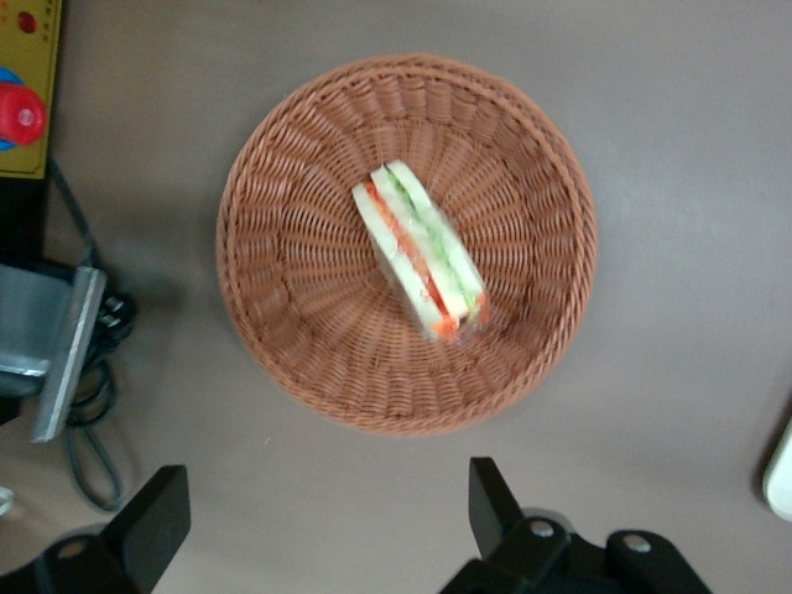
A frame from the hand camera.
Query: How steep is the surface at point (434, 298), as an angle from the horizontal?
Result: 33 degrees
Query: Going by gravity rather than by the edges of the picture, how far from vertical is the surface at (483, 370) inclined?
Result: 38 degrees
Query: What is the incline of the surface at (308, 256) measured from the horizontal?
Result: 5 degrees
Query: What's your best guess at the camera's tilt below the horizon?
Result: 78 degrees
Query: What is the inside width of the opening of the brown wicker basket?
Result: 0.275 metres
